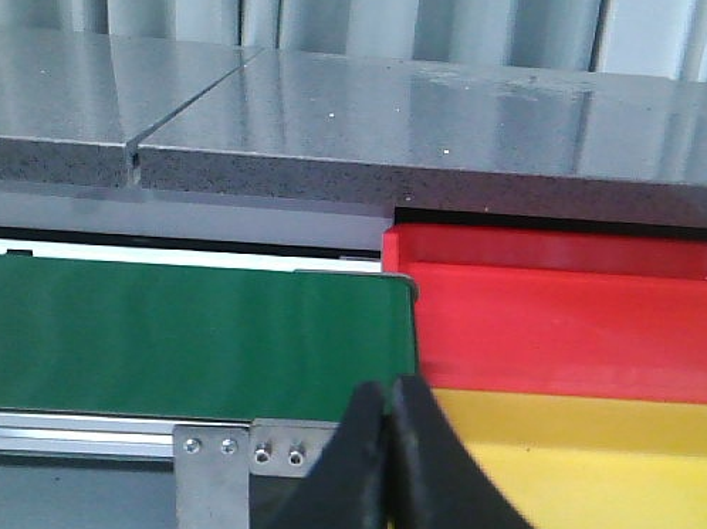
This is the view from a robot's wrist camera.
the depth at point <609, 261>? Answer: The camera is 612 mm from point <609, 261>.
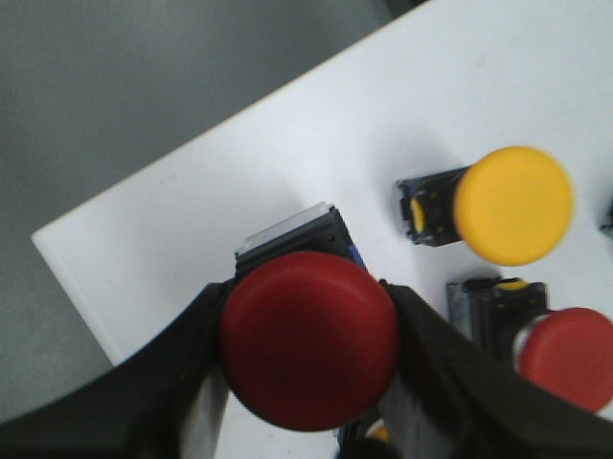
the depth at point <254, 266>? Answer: The camera is 137 mm from point <254, 266>.
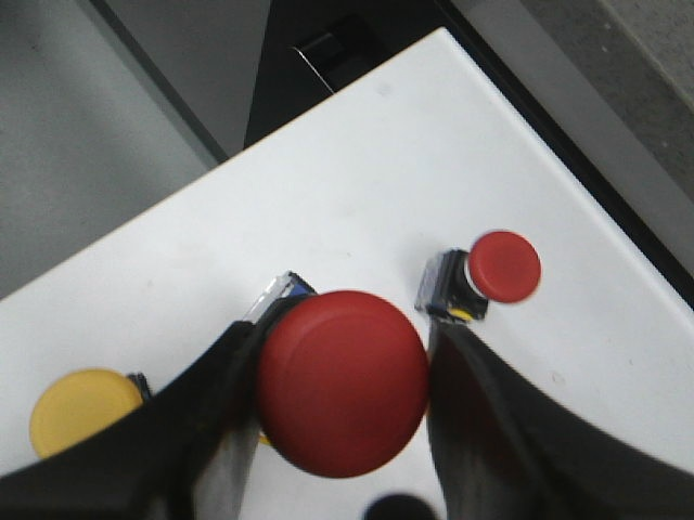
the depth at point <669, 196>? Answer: The camera is 337 mm from point <669, 196>.
